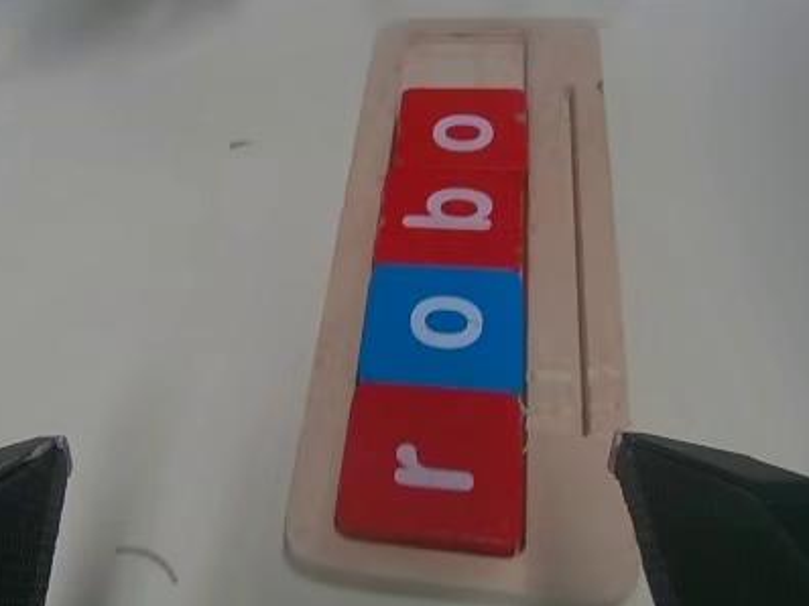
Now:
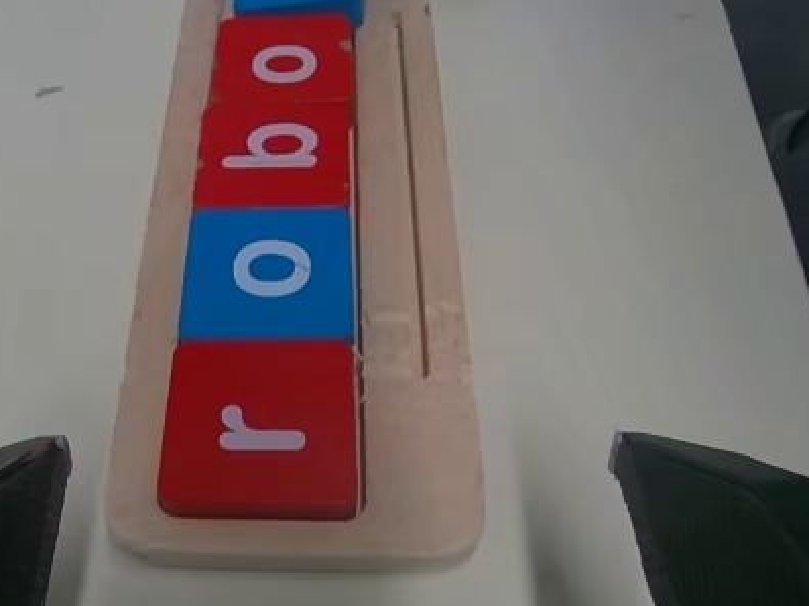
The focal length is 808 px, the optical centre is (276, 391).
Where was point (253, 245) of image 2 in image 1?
[429, 299]
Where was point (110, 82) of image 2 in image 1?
[297, 140]
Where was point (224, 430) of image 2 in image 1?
[399, 466]
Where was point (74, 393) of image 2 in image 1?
[258, 421]
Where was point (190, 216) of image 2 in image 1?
[370, 269]
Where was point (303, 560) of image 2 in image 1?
[465, 591]
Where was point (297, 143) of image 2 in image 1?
[473, 208]
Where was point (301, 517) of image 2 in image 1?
[466, 552]
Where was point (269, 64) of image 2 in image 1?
[448, 131]
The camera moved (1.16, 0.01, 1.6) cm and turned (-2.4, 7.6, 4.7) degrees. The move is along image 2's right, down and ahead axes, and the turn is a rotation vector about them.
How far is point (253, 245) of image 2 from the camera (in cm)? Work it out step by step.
Same point in image 1: (429, 299)
Lens distortion: small
Corrected for the turn = (429, 299) rotated by (2.4, -7.6, -4.7) degrees = (311, 258)
Disparity in x = 311 - 253 = 58 px
Pixels from centre = 311 - 276 = 35 px
Depth = (focal length × move right - pixels from centre × move ahead) / disparity = (808 × 1.16 - 35 × 1.6) / 58 = (937.28 - 56) / 58 = 881.28 / 58 = 15.2 cm
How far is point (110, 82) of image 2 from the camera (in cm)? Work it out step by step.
Same point in image 1: (297, 140)
Lens distortion: small
Corrected for the turn = (297, 140) rotated by (2.4, -7.6, -4.7) degrees = (167, 104)
Disparity in x = 167 - 110 = 57 px
Pixels from centre = 167 - 276 = -109 px
Depth = (focal length × move right - pixels from centre × move ahead) / disparity = (808 × 1.16 - (-109) × 1.6) / 57 = (937.28 - (-174.4)) / 57 = 1111.68 / 57 = 19.5 cm
